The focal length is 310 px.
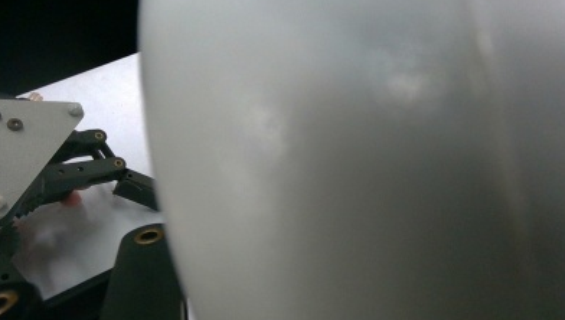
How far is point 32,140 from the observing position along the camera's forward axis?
0.425ft

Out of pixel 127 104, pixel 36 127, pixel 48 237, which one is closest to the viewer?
pixel 36 127

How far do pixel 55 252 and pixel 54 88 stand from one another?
189 mm

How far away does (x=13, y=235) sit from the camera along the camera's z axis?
15.9cm

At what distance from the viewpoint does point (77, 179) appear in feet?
0.63

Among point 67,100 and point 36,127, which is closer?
point 36,127

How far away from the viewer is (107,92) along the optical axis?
1.043ft

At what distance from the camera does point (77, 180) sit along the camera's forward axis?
0.19m

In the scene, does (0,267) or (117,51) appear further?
(117,51)

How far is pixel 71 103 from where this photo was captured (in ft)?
0.48

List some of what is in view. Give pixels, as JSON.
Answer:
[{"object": "white bottle", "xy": [374, 160]}]

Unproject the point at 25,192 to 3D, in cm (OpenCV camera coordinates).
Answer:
(-10.0, 1.3, 12.4)

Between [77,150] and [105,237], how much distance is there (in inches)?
2.59

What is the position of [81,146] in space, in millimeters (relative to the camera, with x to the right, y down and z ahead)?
(-128, -9, 200)

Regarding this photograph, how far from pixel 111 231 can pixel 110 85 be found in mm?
168

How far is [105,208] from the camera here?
0.784ft

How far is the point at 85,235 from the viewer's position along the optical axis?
0.23 meters

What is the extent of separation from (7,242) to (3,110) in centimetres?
7.0
